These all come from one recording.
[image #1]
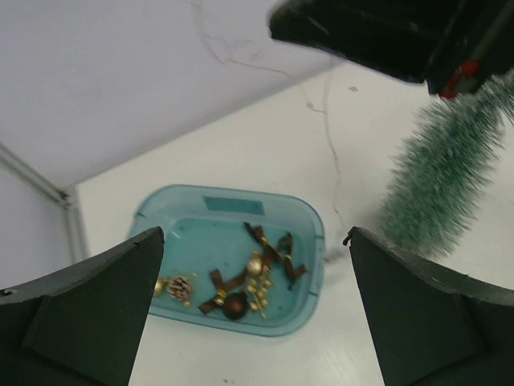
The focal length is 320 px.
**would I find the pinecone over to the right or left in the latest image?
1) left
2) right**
1) left

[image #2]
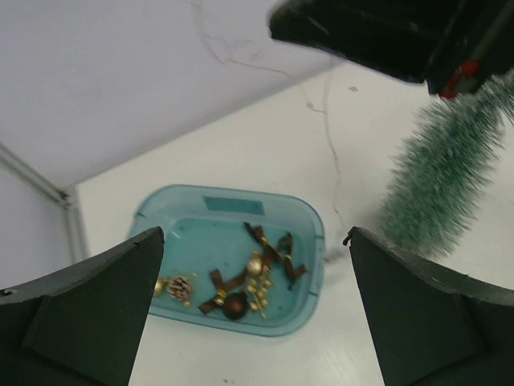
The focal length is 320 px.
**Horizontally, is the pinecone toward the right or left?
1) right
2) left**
2) left

